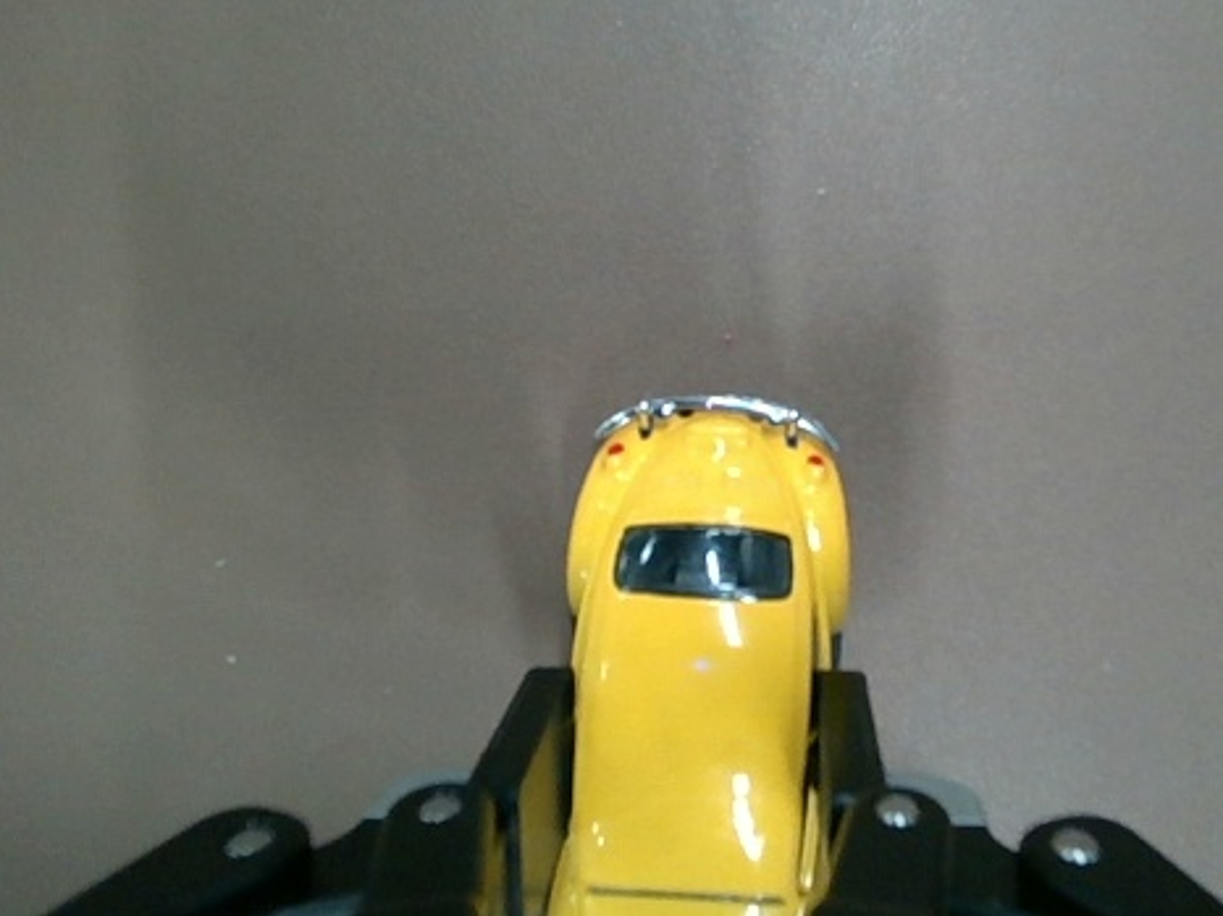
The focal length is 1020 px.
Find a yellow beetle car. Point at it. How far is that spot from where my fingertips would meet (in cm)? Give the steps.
Where the fingertips would meet: at (700, 730), depth ≈ 16.4 cm
Yellow beetle car: at (712, 515), depth ≈ 15.8 cm
Ahead = object depth - fingertip depth = 15.8 - 16.4 = -0.6 cm
Right of the fingertips ≈ 0.2 cm
Down from the fingertips ≈ -3.6 cm
Total distance = sqrt(ahead^2 + right^2 + down^2) = sqrt((-0.6)^2 + 0.2^2 + (-3.6)^2) = 3.7 cm
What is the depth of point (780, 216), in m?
0.180
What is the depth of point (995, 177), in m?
0.181
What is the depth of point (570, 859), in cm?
15.0
